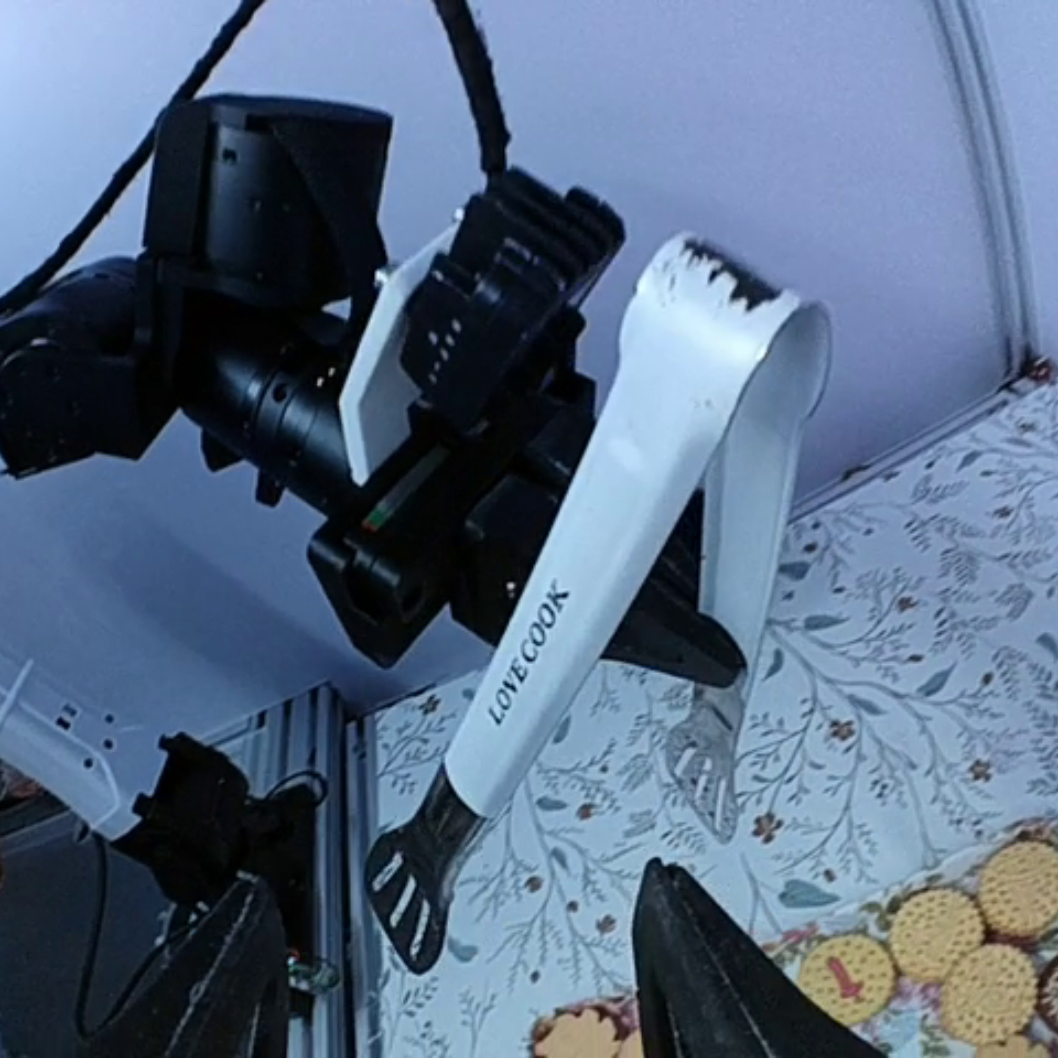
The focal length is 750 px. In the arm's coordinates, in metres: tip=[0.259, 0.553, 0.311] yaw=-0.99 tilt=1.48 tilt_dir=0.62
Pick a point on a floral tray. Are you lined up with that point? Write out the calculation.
Floral tray: pixel (904, 1030)
Where the gripper would land if it went straight down: below the image
Offset right in the image ≈ 0.079 m
Offset up in the image ≈ 0.035 m
Image right, in the arm's axes = (cos(yaw), sin(yaw)) = (cos(-0.99), sin(-0.99)) = (0.549, -0.836)
Image up, in the arm's axes = (-sin(yaw), cos(yaw)) = (0.836, 0.549)
Move = offset right × image right + offset up × image up = 0.079 × (0.549, -0.836) + 0.035 × (0.836, 0.549) = (0.073, -0.047) m
New position = tip + move = (0.259, 0.553) + (0.073, -0.047) = (0.332, 0.506) m
Distance to move = √(0.073² + (-0.047)²) = 0.087 m
Lined up (within 0.02 m)? 0.087 ≥ 0.02, so no
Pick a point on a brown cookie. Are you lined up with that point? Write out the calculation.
Brown cookie: pixel (988, 990)
Where the gripper would land if it went straight down: below the image
Offset right in the image ≈ 0.119 m
Offset up in the image ≈ 0.032 m
Image right, in the arm's axes = (cos(yaw), sin(yaw)) = (cos(-0.99), sin(-0.99)) = (0.549, -0.836)
Image up, in the arm's axes = (-sin(yaw), cos(yaw)) = (0.836, 0.549)
Move = offset right × image right + offset up × image up = 0.119 × (0.549, -0.836) + 0.032 × (0.836, 0.549) = (0.092, -0.082) m
New position = tip + move = (0.259, 0.553) + (0.092, -0.082) = (0.351, 0.471) m
Distance to move = √(0.092² + (-0.082)²) = 0.123 m
Lined up (within 0.02 m)? 0.123 ≥ 0.02, so no
